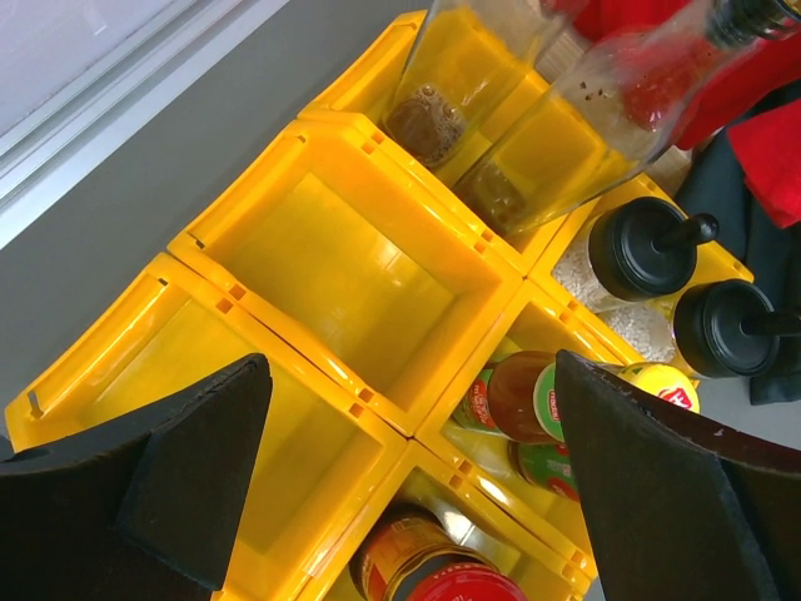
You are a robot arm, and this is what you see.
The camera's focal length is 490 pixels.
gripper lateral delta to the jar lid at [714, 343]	7 in to the right.
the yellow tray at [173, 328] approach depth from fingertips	4 in.
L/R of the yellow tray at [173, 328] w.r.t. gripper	Left.
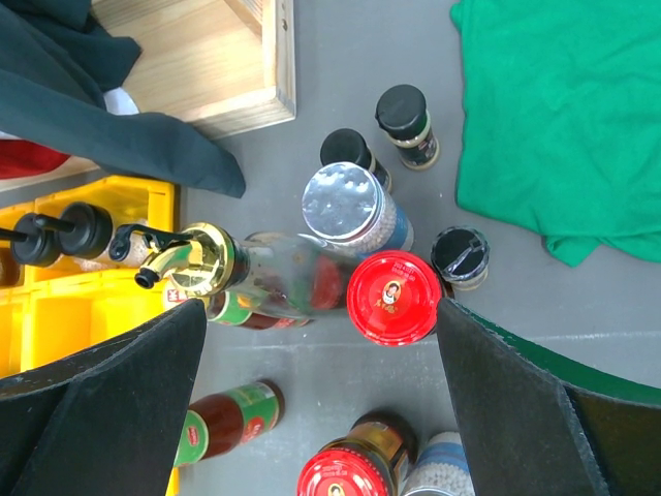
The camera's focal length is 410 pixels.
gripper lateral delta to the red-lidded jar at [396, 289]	2 in to the right.
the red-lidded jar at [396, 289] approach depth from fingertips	3 in.
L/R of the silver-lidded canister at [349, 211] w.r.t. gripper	Right.
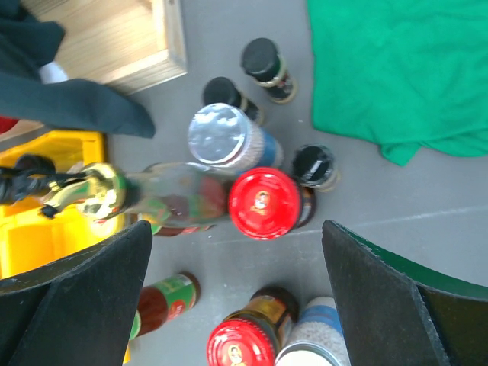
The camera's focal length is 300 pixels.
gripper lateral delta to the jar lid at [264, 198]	1 in to the right.
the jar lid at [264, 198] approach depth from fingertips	3 in.
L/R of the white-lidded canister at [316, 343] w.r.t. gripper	Right.
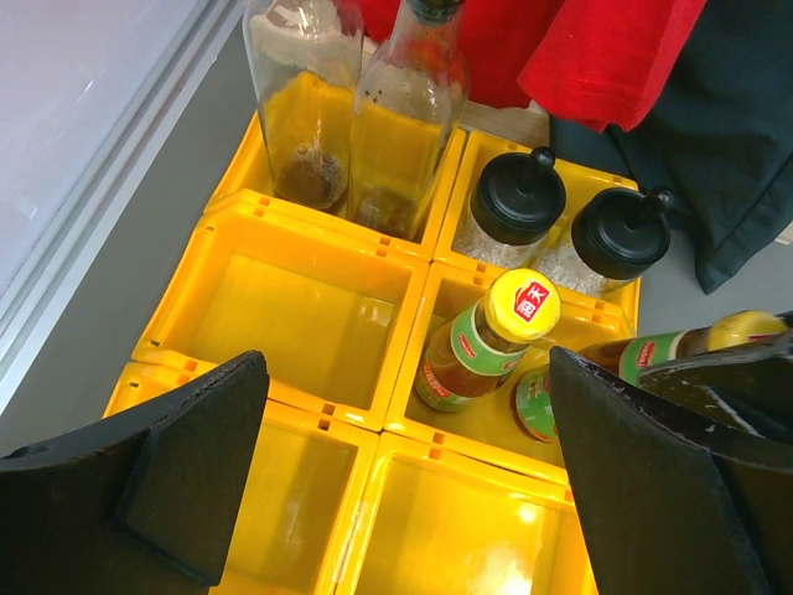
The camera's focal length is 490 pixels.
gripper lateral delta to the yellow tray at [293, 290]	4 in to the left.
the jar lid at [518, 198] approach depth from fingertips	7 in.
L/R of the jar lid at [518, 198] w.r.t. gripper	Right.
